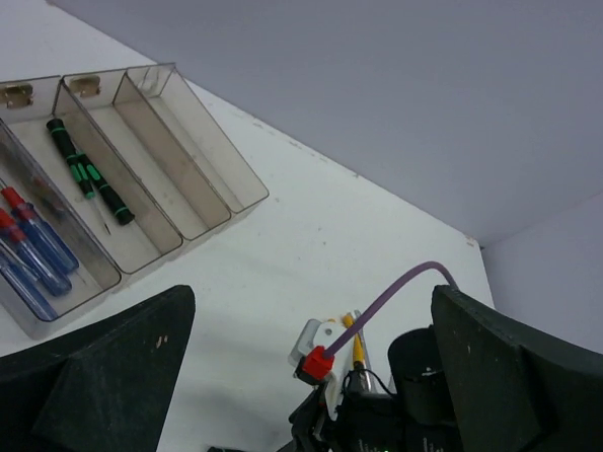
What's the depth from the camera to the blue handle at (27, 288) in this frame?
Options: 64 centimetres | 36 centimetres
36 centimetres
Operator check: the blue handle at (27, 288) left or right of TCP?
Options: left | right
left
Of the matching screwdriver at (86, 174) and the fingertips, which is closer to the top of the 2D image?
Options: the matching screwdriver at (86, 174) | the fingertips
the matching screwdriver at (86, 174)
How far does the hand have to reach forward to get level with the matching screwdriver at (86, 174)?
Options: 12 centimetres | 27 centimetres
27 centimetres
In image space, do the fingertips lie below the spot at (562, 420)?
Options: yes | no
no
